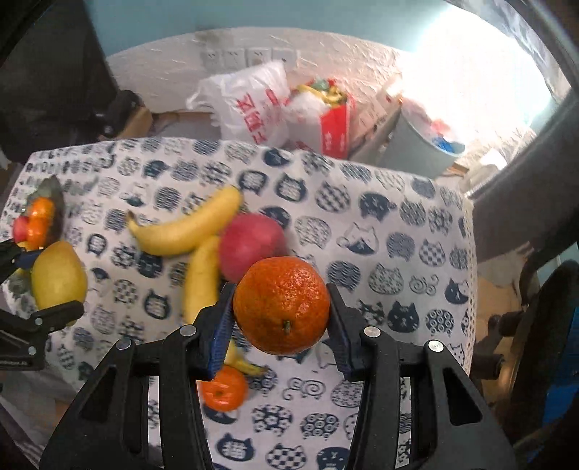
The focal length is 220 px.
the point at 278,413 depth: 17.7 centimeters
camera range to the point at 336,370: 19.9 centimeters
the point at 183,63 vs the point at 333,315 closest: The point at 333,315
the point at 174,379 distance to camera: 5.0 centimeters
d(the point at 336,370, the point at 183,63): 97.8 centimeters
the point at 169,352/the point at 220,95 farther from lens: The point at 220,95
the point at 333,315 to the point at 174,379 straight line: 6.7 centimeters
